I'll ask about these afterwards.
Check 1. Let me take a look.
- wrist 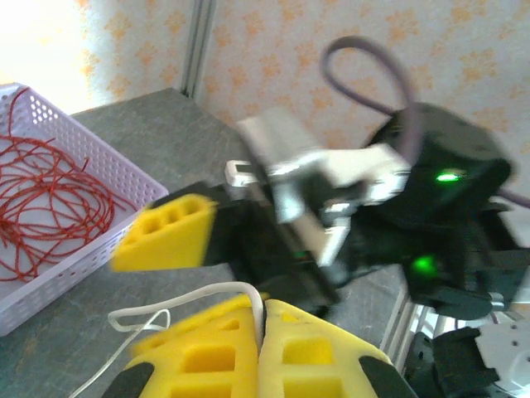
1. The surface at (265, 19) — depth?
about 68.4 centimetres
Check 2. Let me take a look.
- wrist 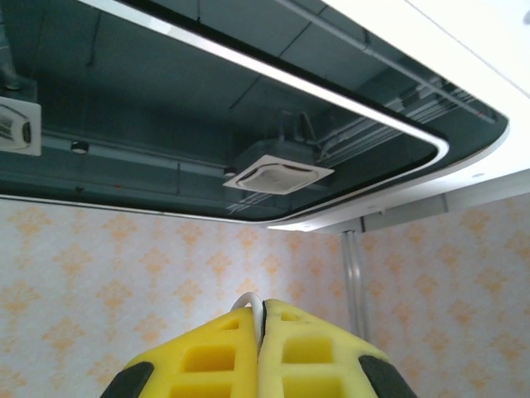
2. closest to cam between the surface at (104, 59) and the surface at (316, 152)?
the surface at (104, 59)
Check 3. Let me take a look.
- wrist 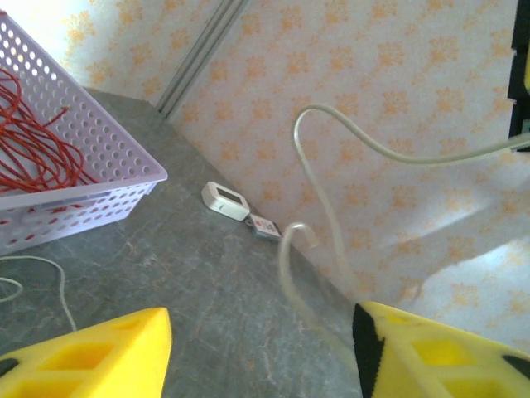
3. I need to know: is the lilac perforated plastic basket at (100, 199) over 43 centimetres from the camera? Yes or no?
no
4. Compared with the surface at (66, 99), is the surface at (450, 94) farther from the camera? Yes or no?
yes
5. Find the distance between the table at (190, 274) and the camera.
about 40.7 centimetres
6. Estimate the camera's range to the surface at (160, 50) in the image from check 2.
about 270.6 centimetres
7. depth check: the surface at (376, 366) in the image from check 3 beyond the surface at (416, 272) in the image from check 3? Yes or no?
no
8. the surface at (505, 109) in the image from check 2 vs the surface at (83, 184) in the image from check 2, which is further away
the surface at (83, 184) in the image from check 2
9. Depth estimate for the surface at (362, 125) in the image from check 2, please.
about 302.1 centimetres
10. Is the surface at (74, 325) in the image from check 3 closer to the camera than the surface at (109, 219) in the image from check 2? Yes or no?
yes
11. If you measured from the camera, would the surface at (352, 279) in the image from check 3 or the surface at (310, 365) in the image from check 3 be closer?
the surface at (310, 365) in the image from check 3
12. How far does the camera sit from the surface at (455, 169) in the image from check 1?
about 17.3 centimetres
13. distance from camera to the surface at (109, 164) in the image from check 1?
about 50.8 centimetres
